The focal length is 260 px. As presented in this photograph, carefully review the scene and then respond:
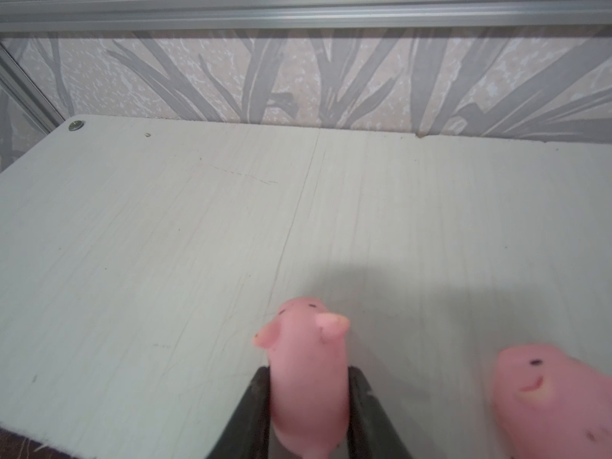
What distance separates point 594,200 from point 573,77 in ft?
0.805

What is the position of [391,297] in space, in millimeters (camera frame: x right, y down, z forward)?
(39, 29, 118)

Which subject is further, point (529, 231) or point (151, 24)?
point (151, 24)

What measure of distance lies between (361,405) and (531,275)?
101 mm

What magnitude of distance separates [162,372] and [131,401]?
0.014 m

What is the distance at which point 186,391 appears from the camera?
0.338 ft

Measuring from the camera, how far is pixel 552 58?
0.277 m

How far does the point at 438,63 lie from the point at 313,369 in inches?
13.95

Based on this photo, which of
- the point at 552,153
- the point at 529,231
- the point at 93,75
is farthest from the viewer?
the point at 93,75

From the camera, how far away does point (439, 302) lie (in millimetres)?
114

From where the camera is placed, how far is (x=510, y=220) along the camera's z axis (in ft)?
0.445

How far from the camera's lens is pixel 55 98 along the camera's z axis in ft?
1.633

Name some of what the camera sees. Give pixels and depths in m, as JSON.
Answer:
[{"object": "pig", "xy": [305, 389], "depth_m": 0.077}]

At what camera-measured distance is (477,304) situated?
0.369 ft

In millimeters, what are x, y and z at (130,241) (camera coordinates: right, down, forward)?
(-102, 7, 150)

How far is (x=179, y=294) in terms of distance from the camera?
128mm

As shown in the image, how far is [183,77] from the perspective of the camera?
40.2 cm

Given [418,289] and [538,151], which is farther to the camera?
[538,151]
